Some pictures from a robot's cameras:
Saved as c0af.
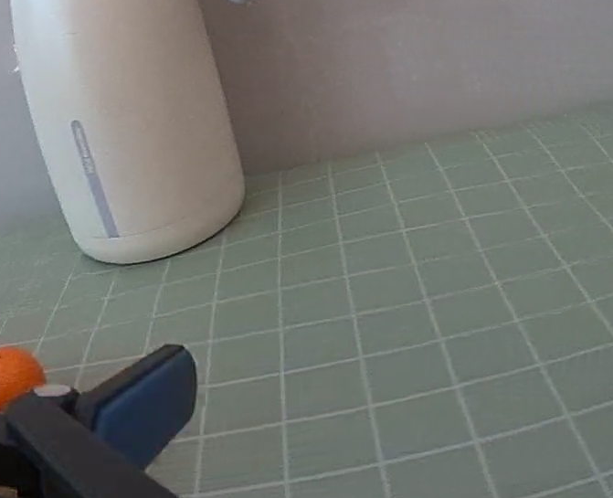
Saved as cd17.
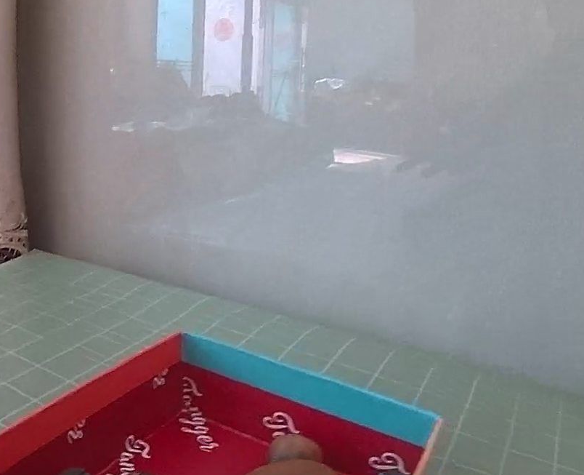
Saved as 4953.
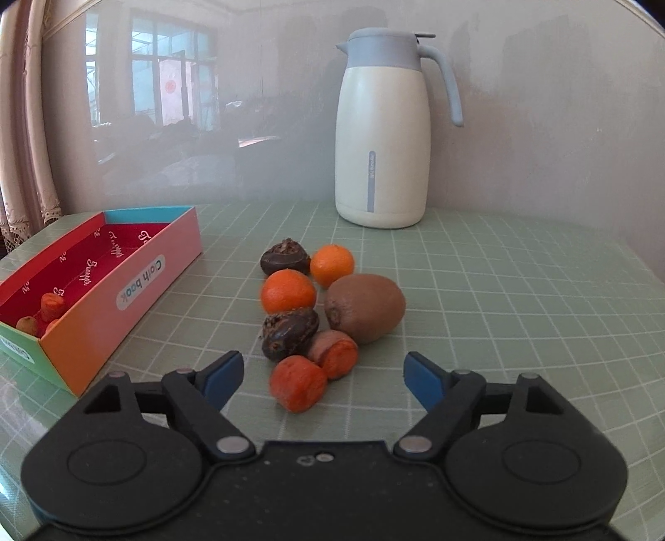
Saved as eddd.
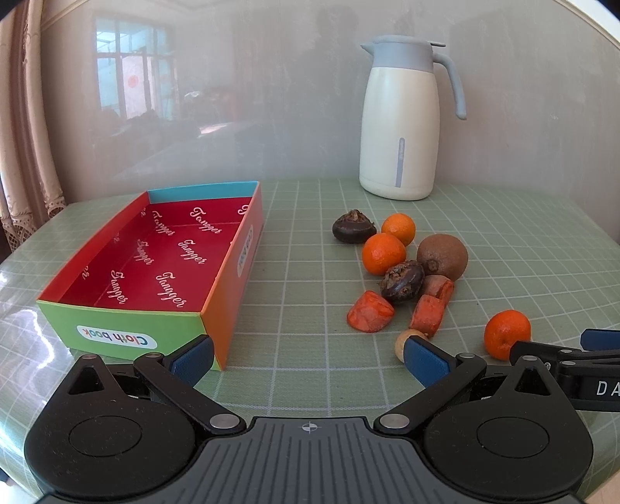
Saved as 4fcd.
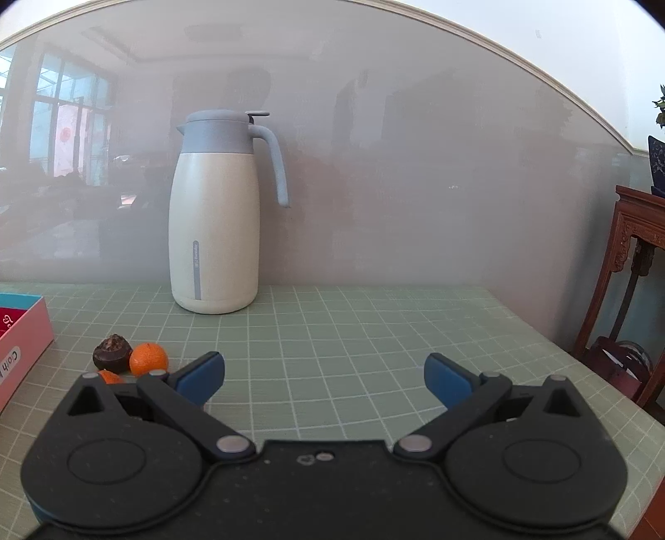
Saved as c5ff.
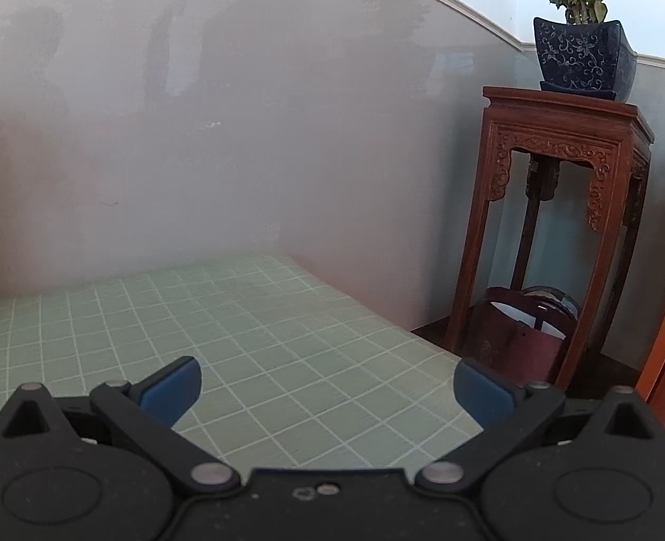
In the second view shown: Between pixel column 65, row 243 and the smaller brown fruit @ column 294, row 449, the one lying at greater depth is pixel column 65, row 243.
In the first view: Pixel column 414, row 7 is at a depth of 47.4 centimetres.
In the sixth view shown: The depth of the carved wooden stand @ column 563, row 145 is 56.7 centimetres.
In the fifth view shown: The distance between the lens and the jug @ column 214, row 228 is 35.0 centimetres.
